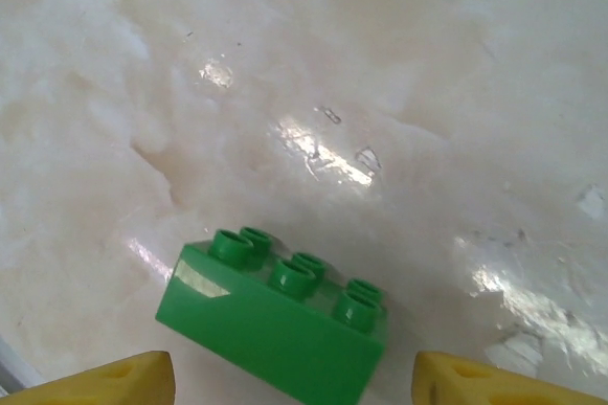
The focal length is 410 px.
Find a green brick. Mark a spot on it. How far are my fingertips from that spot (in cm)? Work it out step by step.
Where the fingertips would meet: at (293, 372), depth ≈ 9.3 cm
Green brick: at (271, 312), depth ≈ 8.5 cm
Ahead = object depth - fingertip depth = 8.5 - 9.3 = -0.8 cm
Right of the fingertips ≈ -0.5 cm
Down from the fingertips ≈ -1.6 cm
Distance = √(ahead² + right² + down²) = √((-0.8)² + (-0.5)² + (-1.6)²) = 1.9 cm
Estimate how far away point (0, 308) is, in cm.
14.1
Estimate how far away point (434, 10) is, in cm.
10.7
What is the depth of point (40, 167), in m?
0.137
